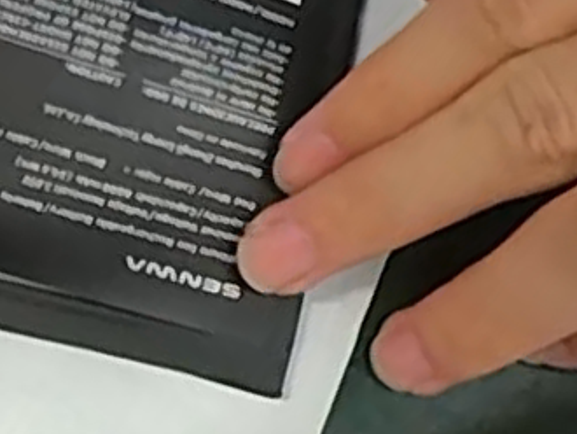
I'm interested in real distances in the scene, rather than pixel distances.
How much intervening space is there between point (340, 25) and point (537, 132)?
5.8cm

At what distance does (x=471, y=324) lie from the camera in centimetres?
16.4

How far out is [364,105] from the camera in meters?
0.170

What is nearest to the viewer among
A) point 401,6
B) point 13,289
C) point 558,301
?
point 558,301

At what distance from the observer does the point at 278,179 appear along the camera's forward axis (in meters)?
0.183

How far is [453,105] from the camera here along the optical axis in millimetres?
160

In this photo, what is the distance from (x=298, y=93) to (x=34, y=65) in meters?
0.047

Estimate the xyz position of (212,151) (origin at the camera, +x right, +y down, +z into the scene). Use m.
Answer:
(-0.013, -0.011, 0.185)

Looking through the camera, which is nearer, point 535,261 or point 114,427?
point 535,261

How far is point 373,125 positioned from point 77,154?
0.049 metres

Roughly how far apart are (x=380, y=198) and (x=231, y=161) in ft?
0.104

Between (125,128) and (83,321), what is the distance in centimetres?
3.3

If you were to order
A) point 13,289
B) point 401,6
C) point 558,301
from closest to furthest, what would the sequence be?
point 558,301 → point 13,289 → point 401,6

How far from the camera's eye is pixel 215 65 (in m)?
0.186

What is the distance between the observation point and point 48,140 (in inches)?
6.96

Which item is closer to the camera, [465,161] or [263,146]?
[465,161]

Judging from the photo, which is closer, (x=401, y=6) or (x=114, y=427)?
(x=114, y=427)

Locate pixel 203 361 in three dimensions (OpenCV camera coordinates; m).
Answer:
(-0.014, 0.024, 0.179)

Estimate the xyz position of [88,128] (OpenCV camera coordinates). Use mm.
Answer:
(-34, -15, 179)

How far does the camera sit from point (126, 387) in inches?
7.17

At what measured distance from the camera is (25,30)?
17.6cm

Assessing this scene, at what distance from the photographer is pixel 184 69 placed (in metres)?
0.184

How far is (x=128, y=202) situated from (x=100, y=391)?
32mm
